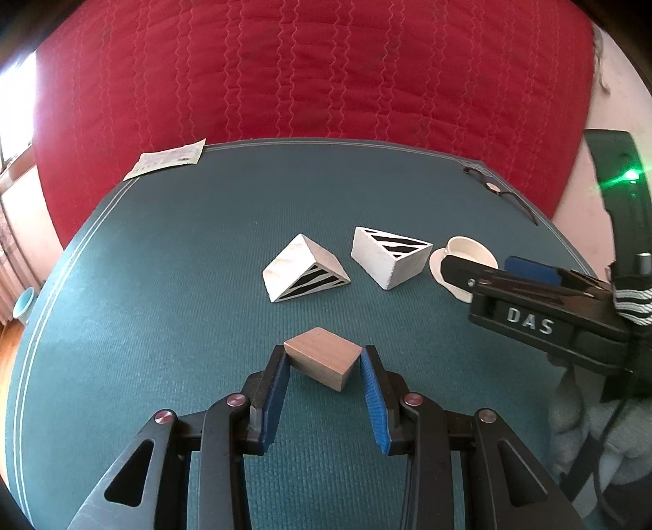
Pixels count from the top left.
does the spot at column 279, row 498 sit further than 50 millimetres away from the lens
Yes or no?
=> Yes
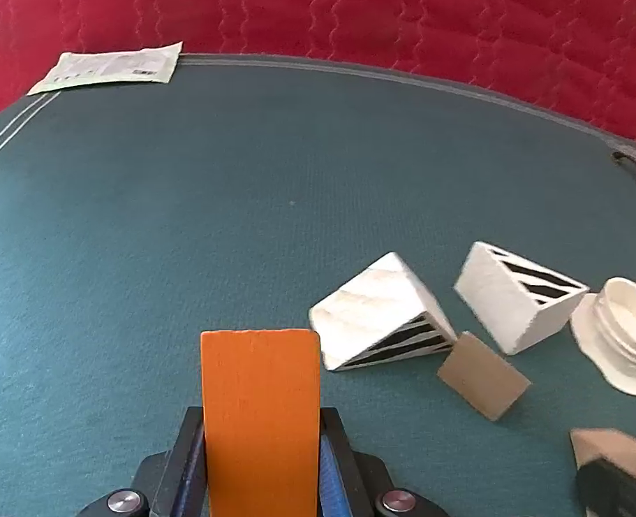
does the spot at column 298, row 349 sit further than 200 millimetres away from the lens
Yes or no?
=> No
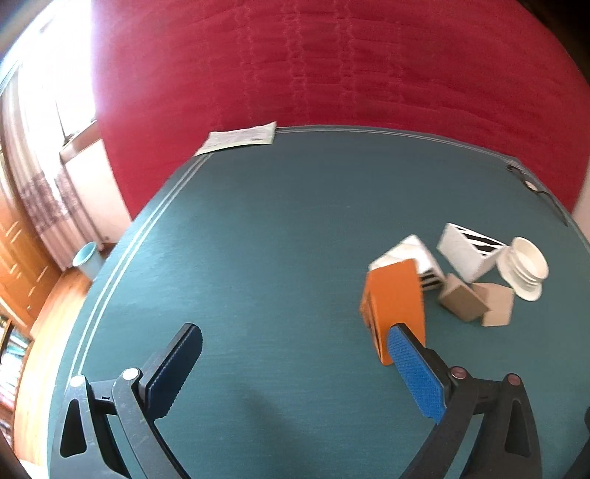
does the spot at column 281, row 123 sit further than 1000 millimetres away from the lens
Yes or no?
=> No
